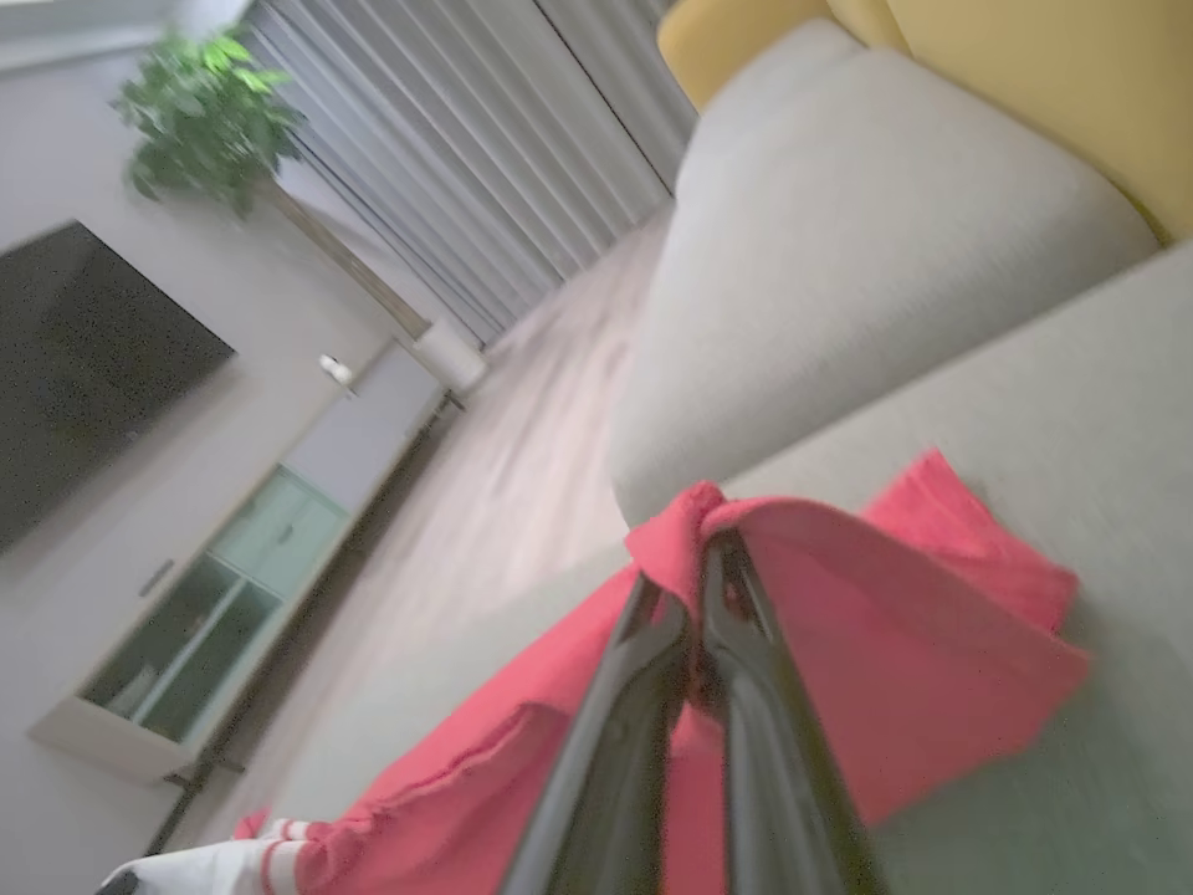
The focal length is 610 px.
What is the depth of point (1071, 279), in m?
0.49
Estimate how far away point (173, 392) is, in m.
2.30
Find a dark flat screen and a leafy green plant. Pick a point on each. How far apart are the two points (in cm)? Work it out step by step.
Dark flat screen: pixel (19, 385), depth ~ 189.9 cm
Leafy green plant: pixel (205, 111), depth ~ 256.7 cm
Gap in the image plane ~ 132.0 cm
Depth gap = 256.7 - 189.9 = 66.8 cm
Straight-line distance = sqrt(gap in the image plane**2 + depth gap**2) = sqrt(132.0**2 + 66.8**2) = 147.9 cm
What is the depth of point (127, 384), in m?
2.18
